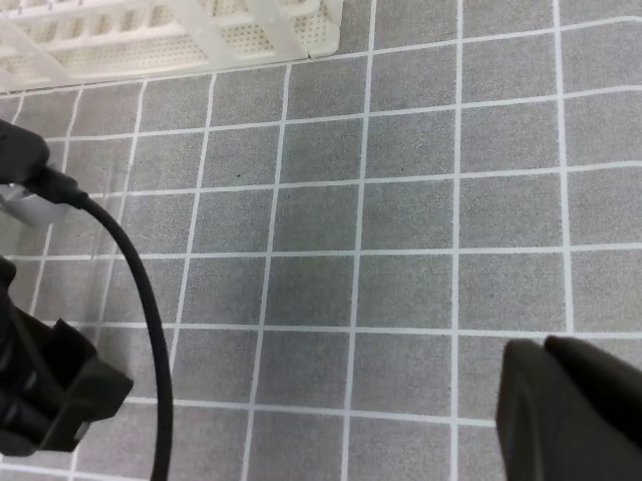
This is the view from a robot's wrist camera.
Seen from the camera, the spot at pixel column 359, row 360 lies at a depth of 11.2 inches.
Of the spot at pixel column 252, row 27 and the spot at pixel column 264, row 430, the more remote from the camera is the spot at pixel column 252, row 27.
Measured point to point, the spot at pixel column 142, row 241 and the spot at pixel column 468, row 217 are 7.0 inches apart.
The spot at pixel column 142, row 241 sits 13.5 inches from the camera.
